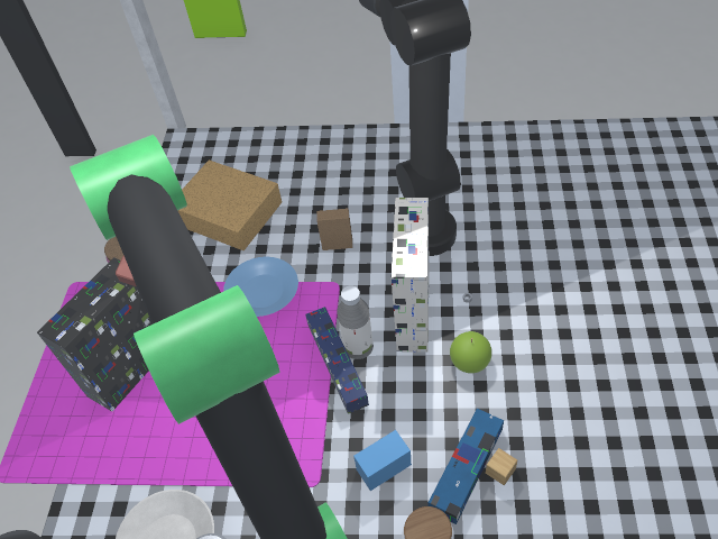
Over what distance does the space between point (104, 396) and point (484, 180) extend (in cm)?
84.9

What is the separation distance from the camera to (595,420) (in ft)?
3.863

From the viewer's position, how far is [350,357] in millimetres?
1291

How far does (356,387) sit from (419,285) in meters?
0.211

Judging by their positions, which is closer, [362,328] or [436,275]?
[362,328]

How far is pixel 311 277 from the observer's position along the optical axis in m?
1.410

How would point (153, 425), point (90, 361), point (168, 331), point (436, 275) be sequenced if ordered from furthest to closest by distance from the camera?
point (436, 275) > point (153, 425) > point (90, 361) > point (168, 331)

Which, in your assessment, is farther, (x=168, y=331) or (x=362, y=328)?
(x=362, y=328)

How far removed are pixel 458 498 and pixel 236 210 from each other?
2.322ft

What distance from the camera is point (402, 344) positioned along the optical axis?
127.0 cm

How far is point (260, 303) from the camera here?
4.506ft

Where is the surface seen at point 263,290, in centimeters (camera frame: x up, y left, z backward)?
(-3.9, 18.1, -139.3)

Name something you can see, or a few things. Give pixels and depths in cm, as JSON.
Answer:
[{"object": "box", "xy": [466, 465], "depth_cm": 111.4}, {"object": "block", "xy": [383, 459], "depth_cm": 111.1}]

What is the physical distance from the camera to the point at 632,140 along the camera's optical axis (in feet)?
5.159

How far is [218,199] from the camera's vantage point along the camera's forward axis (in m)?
1.480

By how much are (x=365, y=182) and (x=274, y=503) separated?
2.876 feet

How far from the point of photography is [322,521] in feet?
2.953

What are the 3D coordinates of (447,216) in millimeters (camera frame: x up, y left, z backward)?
(105, -174, -1433)
